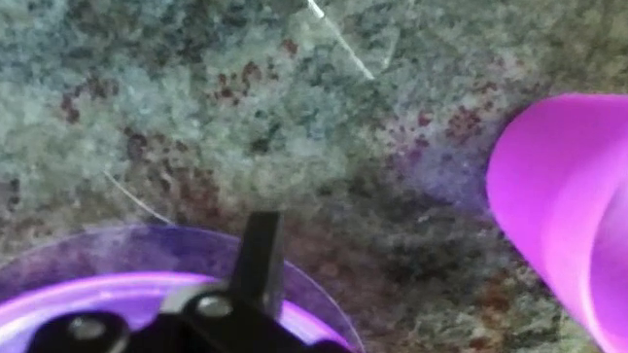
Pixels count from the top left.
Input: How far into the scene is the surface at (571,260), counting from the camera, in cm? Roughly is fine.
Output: Looks like 17cm.
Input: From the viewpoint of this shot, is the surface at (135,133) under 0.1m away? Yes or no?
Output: No.
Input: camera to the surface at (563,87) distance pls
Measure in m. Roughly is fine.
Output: It's about 0.25m away.
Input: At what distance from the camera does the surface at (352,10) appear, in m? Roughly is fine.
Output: 0.23m from the camera.
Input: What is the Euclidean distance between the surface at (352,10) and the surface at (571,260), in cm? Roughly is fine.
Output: About 10cm, straight-line.
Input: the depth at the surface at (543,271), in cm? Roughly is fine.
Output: The camera is 20cm from the surface at (543,271).
